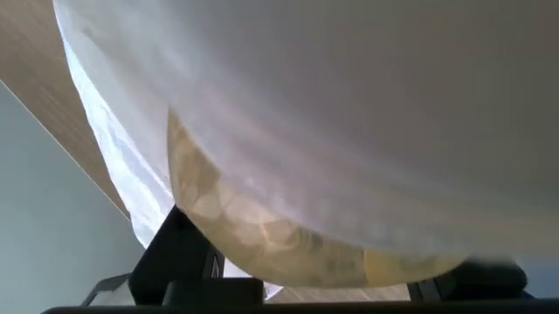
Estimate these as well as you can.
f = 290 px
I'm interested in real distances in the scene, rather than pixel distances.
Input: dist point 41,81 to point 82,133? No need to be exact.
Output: Roughly 0.11 m.
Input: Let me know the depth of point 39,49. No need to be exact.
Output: The camera is 0.36 m from point 39,49.
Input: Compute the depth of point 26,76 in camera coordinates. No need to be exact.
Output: Roughly 0.34 m from the viewpoint.
